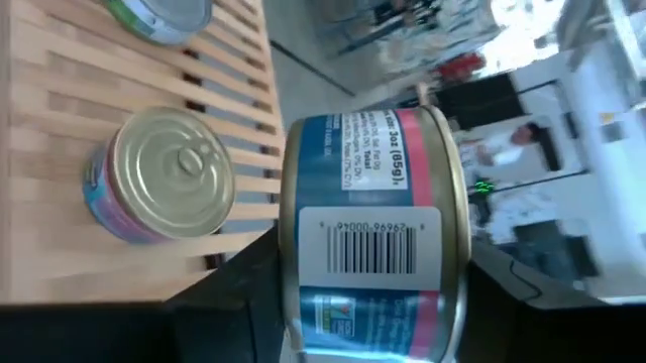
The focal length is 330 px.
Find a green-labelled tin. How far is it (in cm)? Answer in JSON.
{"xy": [163, 20], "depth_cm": 24.4}
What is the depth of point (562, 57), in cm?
343.9
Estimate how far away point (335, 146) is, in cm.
8.5
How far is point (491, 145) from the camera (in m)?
3.190
